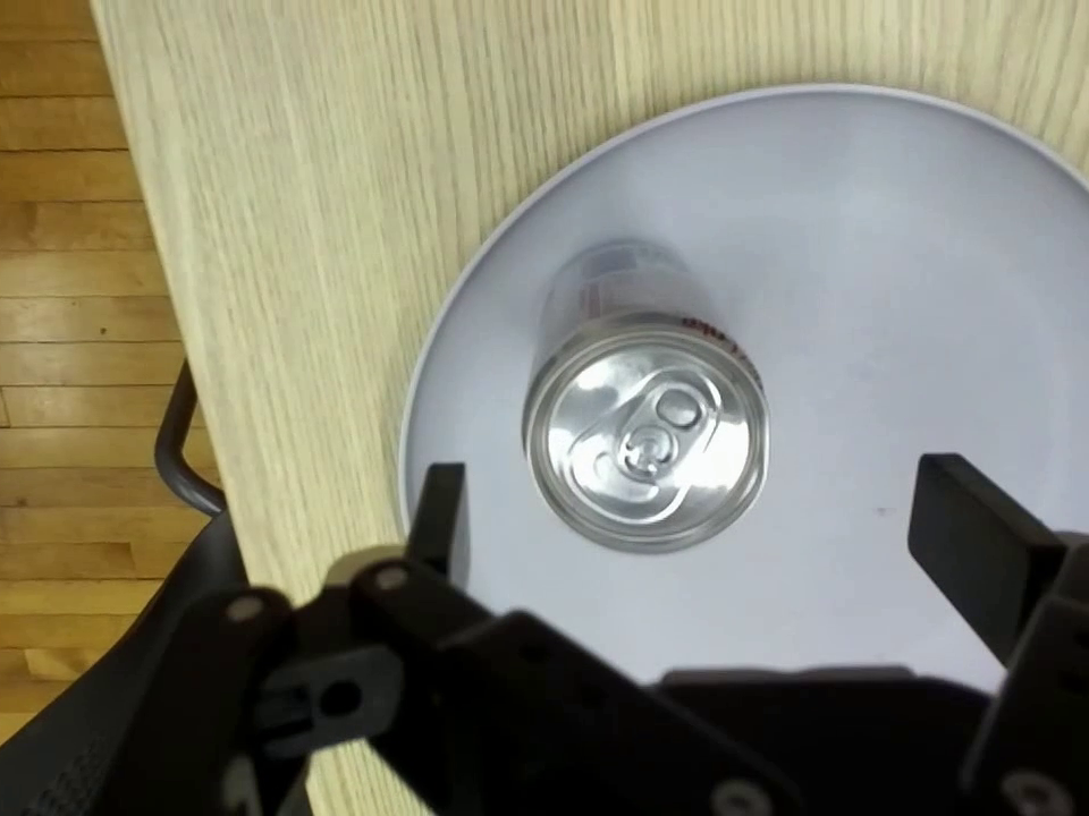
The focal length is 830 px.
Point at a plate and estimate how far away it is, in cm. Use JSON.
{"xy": [922, 268], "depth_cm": 27.2}
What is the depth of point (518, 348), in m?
0.28
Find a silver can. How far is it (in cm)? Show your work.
Pixel: (646, 415)
Endpoints: (528, 396), (764, 396)
Size in pixels = 764 - 528 = 236 px
Real size ≈ 5.1 cm
Distance = focal length · real size / size in pixels = 830 · 5.1 / 236 = 17.9 cm
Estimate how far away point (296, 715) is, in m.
0.10
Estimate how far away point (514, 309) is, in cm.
27.6
